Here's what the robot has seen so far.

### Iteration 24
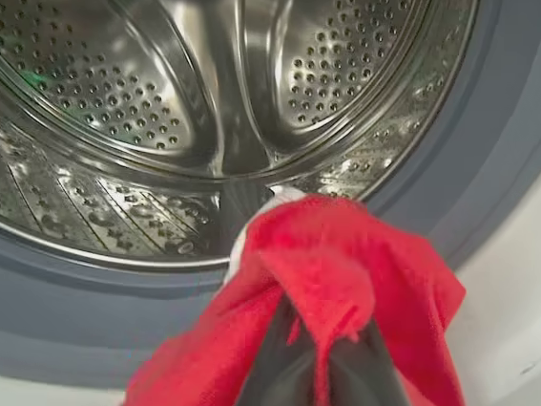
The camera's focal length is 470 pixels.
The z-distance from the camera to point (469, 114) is 19 cm.
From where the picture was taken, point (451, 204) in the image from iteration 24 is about 19 cm away.

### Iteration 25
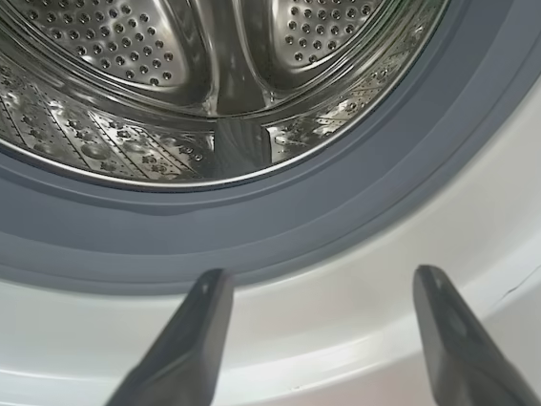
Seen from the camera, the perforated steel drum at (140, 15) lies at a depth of 50 cm.
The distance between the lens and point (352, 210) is 22 cm.
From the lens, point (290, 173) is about 27 cm away.

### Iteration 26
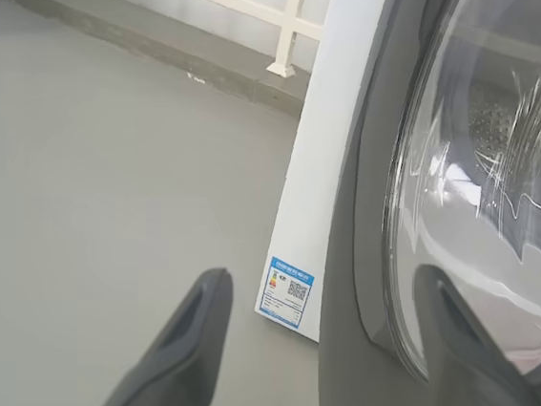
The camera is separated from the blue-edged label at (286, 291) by 69 cm.
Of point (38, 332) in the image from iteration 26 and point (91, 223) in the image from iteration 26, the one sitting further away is point (91, 223) in the image from iteration 26.

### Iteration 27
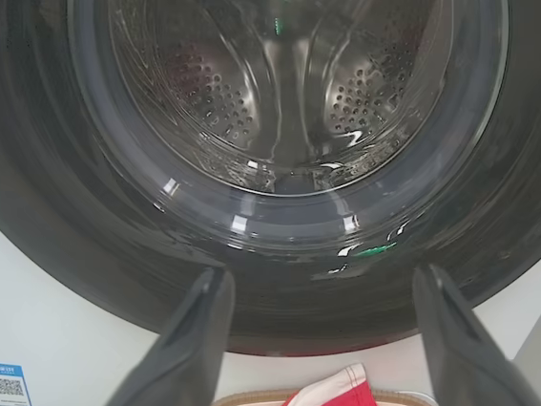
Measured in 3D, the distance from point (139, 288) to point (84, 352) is 15 cm.
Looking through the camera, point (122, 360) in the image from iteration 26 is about 66 cm away.
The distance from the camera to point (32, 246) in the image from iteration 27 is 38 cm.
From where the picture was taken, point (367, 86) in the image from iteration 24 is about 49 cm away.
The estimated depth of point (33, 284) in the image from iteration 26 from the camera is 74 cm.
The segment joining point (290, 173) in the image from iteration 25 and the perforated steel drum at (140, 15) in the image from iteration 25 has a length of 32 cm.
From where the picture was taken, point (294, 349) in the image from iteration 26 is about 72 cm away.
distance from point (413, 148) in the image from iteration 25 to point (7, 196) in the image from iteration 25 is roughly 21 cm
